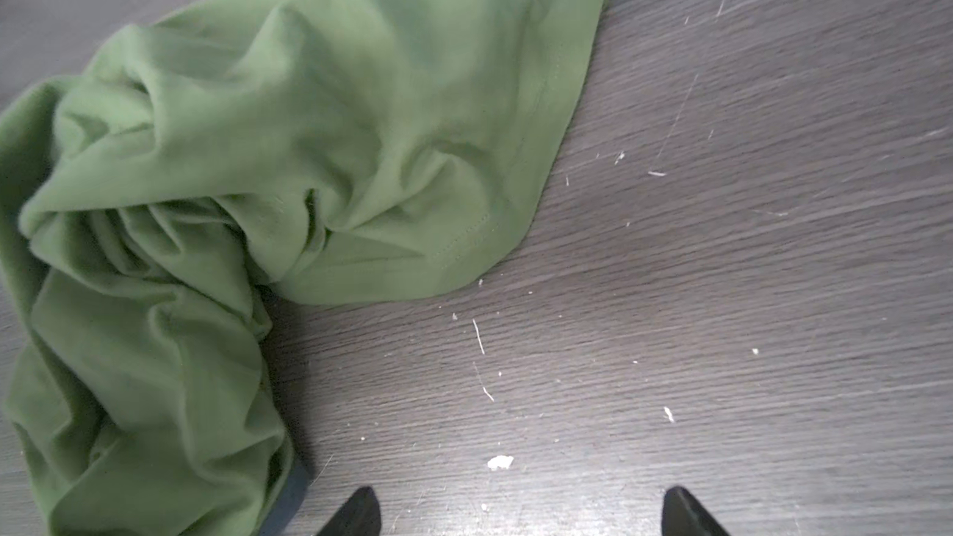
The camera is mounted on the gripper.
[request] How far ahead, along the approach direction, is the cloth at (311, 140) from the gripper fingers?
[reply] 11.6 cm or so.
[request] From the wrist camera, does the cloth show up left or right of the gripper?
[reply] Left, I think.
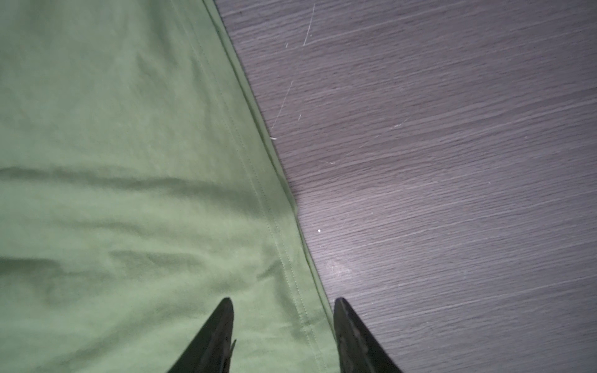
[request] How far ahead, along the approach direction, is the cloth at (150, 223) from the gripper fingers?
[reply] 7.3 cm or so.
[request] From the wrist camera, does the cloth show up left or right of the gripper?
[reply] Left, I think.
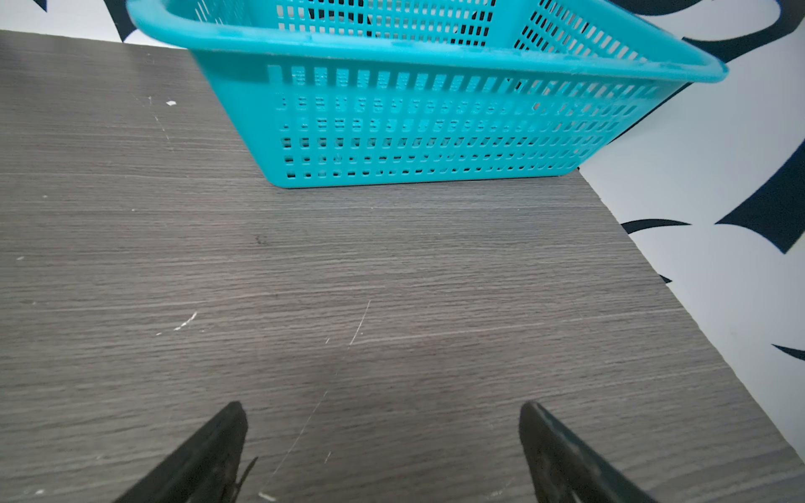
[request] How far ahead, along the approach direction, is the teal basket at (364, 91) from the gripper fingers?
[reply] 11.3 cm or so.
[request] From the wrist camera, does the teal basket show up left or right of the gripper?
[reply] Left, I think.
